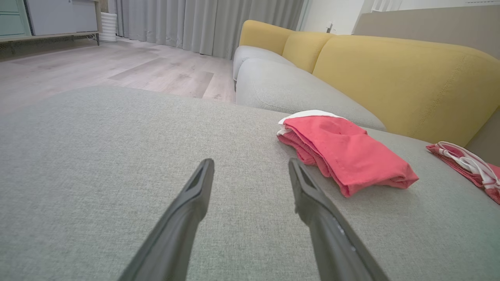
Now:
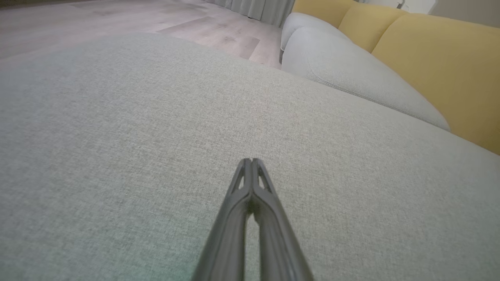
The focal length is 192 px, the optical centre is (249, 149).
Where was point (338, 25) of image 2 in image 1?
[281, 53]
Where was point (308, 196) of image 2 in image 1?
[244, 212]
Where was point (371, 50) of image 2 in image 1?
[311, 71]
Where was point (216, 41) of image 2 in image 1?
[170, 80]
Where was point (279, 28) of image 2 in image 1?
[230, 60]
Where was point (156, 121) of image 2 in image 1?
[98, 172]
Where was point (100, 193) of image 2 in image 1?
[45, 248]
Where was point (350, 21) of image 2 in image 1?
[291, 48]
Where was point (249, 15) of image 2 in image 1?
[201, 51]
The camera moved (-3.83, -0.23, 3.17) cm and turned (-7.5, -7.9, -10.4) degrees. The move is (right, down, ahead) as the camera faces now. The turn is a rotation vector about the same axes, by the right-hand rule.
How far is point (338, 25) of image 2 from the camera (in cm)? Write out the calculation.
Same point in image 1: (281, 53)
Lens distortion: small
Corrected for the turn = (281, 53) rotated by (7.5, 7.9, 10.4) degrees = (334, 25)
Shift in x = 334 - 338 = -4 px, too small to triangulate
Estimated depth ≈ 230.7 cm
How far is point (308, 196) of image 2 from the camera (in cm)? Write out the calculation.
Same point in image 1: (244, 212)
Lens distortion: small
Corrected for the turn = (244, 212) rotated by (7.5, 7.9, 10.4) degrees = (261, 186)
Shift in x = 261 - 308 = -47 px
Pixels from centre = 261 - 249 = 12 px
Depth = (focal length * move right - pixels from centre * move ahead) / shift = (192 * (-3.83) - 12 * 3.17) / (-47) = (-735.36 - 38.04) / (-47) = -773.4 / (-47) = 16.5 cm
